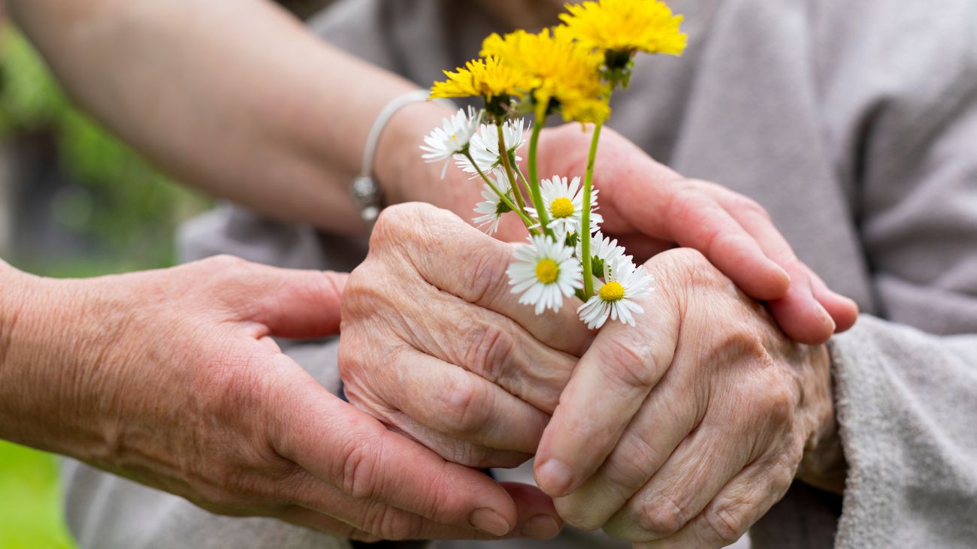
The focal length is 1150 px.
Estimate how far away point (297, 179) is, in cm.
47.4
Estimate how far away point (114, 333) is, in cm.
34.1
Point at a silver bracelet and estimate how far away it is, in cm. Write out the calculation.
Pixel: (365, 177)
Opposite edges: (367, 233), (400, 94)
Span in pixels = √((400 − 367)² + (233 − 94)²) = 143 px
Actual span ≈ 5.5 cm
Depth = focal length × actual span ÷ span in pixels = 1150 × 5.5 ÷ 143 = 44.2 cm
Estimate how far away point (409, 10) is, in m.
0.53
